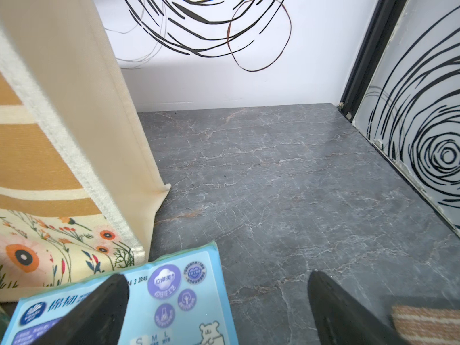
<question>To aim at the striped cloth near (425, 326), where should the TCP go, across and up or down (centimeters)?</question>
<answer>right: 15.1 cm / down: 6.8 cm</answer>
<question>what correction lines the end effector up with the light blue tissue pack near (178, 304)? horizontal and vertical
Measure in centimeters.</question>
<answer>left: 2.4 cm / down: 3.1 cm</answer>
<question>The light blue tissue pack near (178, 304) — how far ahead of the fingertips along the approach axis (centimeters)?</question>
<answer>0.8 cm</answer>
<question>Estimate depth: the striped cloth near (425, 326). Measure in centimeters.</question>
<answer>14.0 cm</answer>
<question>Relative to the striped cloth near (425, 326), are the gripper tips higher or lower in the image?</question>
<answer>higher</answer>
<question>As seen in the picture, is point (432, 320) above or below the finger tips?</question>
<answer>below</answer>
